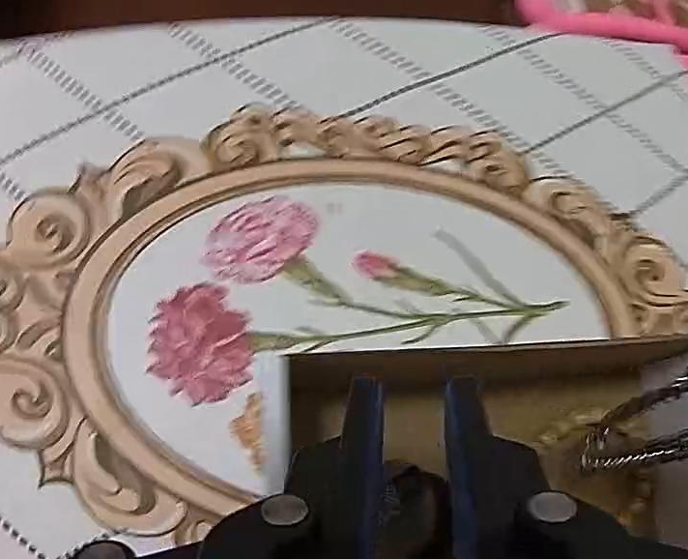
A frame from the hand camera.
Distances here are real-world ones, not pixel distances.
| Euclidean distance pixel (279,336) to pixel (328,486) | 15.5 centimeters. |
| distance camera to pixel (556,128) | 29.6 centimeters. |
| distance from pixel (556,128) to pixel (376,97) | 9.9 centimeters. |
